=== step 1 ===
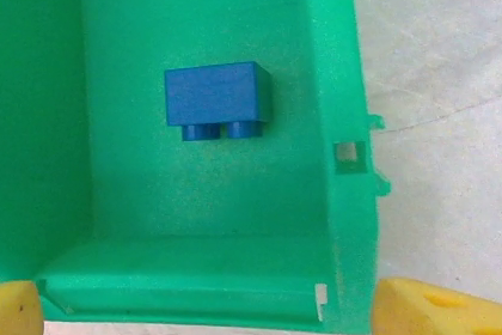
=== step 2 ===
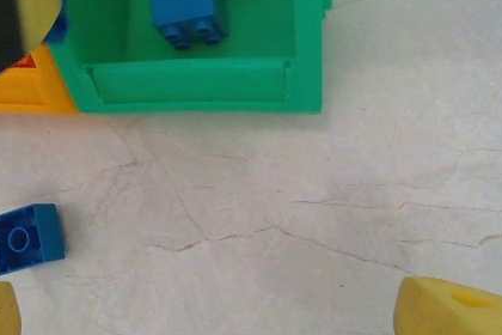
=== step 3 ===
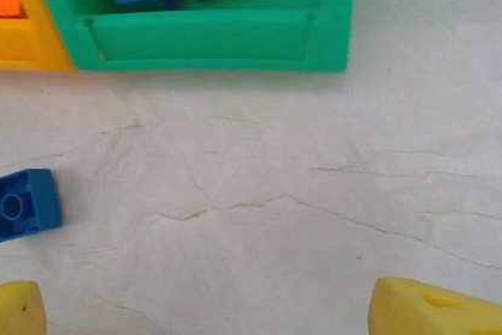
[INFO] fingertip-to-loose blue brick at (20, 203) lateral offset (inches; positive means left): +3.5
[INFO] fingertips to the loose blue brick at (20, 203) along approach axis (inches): 4.9
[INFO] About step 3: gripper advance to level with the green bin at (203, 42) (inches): 4.7
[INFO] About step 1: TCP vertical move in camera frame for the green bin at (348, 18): up
